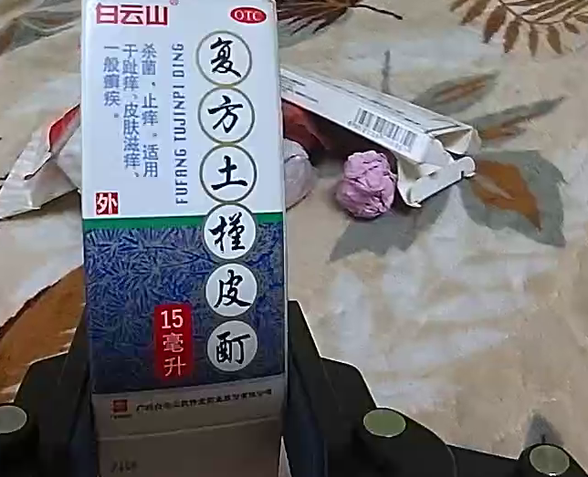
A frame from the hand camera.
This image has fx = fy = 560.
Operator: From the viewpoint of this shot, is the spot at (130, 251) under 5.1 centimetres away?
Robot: no
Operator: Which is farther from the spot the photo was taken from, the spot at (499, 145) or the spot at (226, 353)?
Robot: the spot at (499, 145)
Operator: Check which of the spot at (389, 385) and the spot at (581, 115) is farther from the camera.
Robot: the spot at (581, 115)
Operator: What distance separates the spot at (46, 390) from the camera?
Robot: approximately 8.5 centimetres
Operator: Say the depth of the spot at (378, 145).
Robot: approximately 25.5 centimetres
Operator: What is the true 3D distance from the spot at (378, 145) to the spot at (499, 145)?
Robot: approximately 7.5 centimetres
